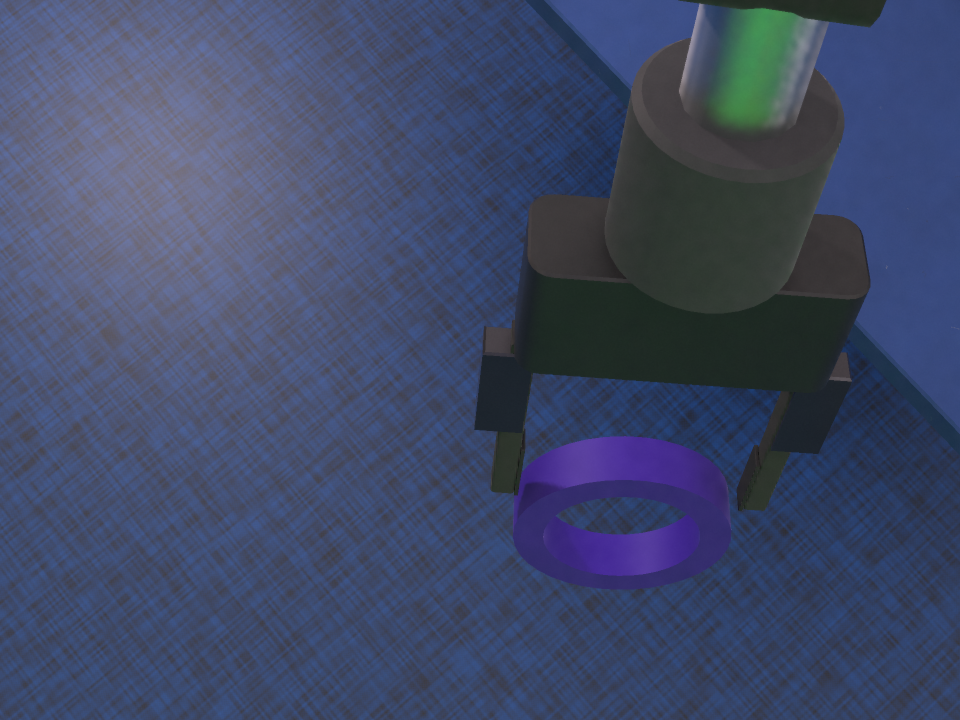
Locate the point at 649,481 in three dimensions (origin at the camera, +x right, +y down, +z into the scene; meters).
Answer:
(0.077, 0.055, 0.642)

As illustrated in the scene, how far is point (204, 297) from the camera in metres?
1.57

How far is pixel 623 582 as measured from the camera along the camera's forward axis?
2.359 ft

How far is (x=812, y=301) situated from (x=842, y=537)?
103.7 centimetres

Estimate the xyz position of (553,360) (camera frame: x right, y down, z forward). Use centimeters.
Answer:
(2.9, 0.0, 55.7)

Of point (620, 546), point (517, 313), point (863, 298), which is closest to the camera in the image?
point (863, 298)

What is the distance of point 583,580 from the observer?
0.72 metres

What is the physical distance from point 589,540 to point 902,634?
2.851ft

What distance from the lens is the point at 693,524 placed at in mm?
699

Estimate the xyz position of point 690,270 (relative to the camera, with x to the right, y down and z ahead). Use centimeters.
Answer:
(7.3, -3.1, 49.0)

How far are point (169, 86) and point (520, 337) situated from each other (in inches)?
46.64

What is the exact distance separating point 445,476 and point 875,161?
70.8cm

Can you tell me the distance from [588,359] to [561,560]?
0.592 feet

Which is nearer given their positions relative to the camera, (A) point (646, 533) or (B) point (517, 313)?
(B) point (517, 313)

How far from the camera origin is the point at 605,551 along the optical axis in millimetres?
722

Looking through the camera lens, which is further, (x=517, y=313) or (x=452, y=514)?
(x=452, y=514)

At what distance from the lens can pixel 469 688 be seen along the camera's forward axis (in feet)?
4.81

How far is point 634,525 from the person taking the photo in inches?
59.30

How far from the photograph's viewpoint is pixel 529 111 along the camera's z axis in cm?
162.4

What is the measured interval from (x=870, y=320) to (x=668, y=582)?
28.1cm

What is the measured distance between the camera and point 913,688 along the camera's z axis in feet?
4.80

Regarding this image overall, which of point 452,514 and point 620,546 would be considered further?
point 452,514

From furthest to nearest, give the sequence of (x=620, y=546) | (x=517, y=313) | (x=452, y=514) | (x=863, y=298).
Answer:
(x=452, y=514)
(x=620, y=546)
(x=517, y=313)
(x=863, y=298)
